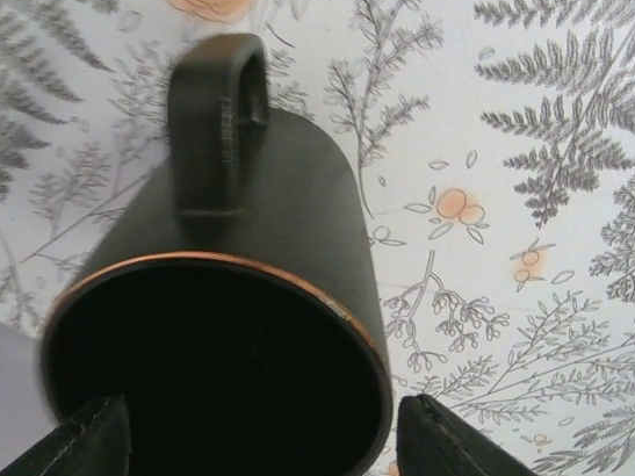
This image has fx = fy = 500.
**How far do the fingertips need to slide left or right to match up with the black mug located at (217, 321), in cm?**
1.5 centimeters to the left.

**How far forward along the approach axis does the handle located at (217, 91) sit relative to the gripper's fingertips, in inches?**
Around 1.3 inches.

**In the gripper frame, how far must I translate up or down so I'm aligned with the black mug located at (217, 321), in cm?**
2.8 centimeters down.

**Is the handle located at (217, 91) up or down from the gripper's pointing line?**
Up.

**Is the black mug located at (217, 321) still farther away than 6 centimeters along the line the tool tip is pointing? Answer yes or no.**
Yes.

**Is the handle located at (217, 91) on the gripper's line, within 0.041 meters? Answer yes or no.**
No.

